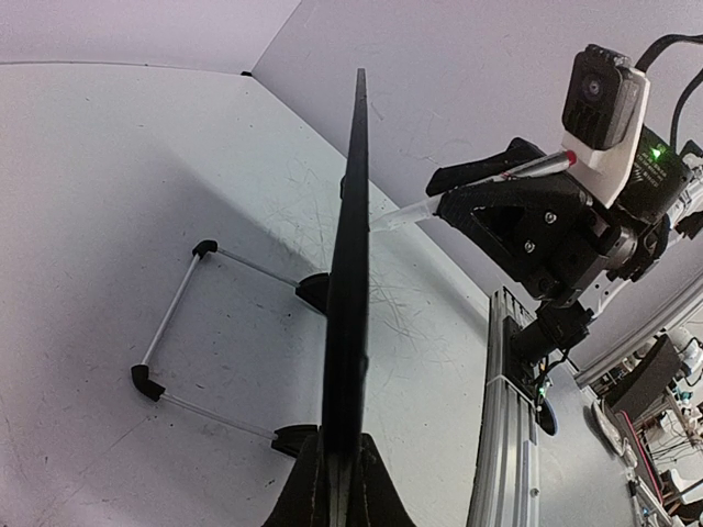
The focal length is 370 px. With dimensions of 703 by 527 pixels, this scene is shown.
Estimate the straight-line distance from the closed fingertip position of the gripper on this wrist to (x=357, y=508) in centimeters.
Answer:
3.1

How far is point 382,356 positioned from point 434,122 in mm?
508

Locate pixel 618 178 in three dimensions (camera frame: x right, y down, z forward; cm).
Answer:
(16.3, -4.6, 17.6)

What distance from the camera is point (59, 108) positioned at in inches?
12.13

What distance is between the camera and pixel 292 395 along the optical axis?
277 mm

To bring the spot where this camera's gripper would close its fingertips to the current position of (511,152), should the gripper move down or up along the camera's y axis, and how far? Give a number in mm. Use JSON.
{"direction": "up", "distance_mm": 115}

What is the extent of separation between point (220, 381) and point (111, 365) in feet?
0.256

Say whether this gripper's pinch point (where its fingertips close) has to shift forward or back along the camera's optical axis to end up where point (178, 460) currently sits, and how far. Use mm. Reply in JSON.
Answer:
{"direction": "forward", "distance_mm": 92}

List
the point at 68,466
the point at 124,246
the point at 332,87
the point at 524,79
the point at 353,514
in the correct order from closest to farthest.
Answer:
the point at 353,514
the point at 68,466
the point at 124,246
the point at 524,79
the point at 332,87

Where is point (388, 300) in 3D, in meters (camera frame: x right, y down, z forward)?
(0.059, 0.056, 0.474)

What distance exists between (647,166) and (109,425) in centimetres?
38.4

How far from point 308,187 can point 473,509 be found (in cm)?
47.3

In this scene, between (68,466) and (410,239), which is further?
(410,239)

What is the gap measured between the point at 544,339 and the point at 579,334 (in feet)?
0.227

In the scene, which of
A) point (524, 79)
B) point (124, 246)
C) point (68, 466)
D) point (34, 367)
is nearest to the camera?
point (68, 466)

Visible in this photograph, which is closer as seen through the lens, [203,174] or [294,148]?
[203,174]

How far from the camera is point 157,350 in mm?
229

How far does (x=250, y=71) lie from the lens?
2.617 feet

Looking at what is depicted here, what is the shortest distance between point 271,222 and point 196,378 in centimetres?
22.8

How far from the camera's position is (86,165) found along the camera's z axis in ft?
0.954

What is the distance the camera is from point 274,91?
2.616 feet

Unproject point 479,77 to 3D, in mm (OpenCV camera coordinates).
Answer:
(269, -351, 641)

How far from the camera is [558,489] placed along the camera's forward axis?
1.300 feet

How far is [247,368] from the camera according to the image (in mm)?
269

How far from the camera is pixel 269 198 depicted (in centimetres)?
46.0

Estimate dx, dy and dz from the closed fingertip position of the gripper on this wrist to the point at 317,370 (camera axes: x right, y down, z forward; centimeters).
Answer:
(-2.1, 4.7, 22.0)
